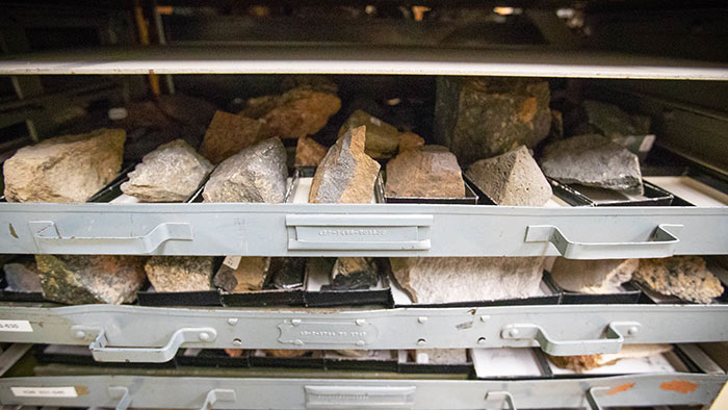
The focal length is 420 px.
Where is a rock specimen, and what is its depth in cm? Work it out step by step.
Location: (467, 278)
Edges: (395, 278), (540, 278)
Apparent span = 540 - 395 = 145 px
Physical span ≈ 15.2 cm
Depth = focal length · physical span / apparent span = 420 · 15.2 / 145 = 44.0 cm
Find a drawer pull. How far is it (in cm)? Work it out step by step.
Location: (107, 244)
Edges: (34, 239), (190, 237)
Apparent span = √((190 - 34)² + (239 - 237)²) = 156 px
Physical span ≈ 13.2 cm
Depth = focal length · physical span / apparent span = 420 · 13.2 / 156 = 35.5 cm
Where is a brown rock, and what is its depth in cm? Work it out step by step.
Location: (424, 175)
Edges: (387, 174), (462, 177)
Apparent span = √((462 - 387)² + (177 - 174)²) = 75 px
Physical span ≈ 7.2 cm
Depth = focal length · physical span / apparent span = 420 · 7.2 / 75 = 40.3 cm
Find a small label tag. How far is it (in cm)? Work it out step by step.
Location: (44, 391)
Edges: (10, 390), (77, 393)
Apparent span = √((77 - 10)² + (393 - 390)²) = 67 px
Physical span ≈ 7.5 cm
Depth = focal length · physical span / apparent span = 420 · 7.5 / 67 = 47.0 cm
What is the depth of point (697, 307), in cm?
42.6
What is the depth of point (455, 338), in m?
0.431
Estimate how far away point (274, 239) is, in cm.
36.5
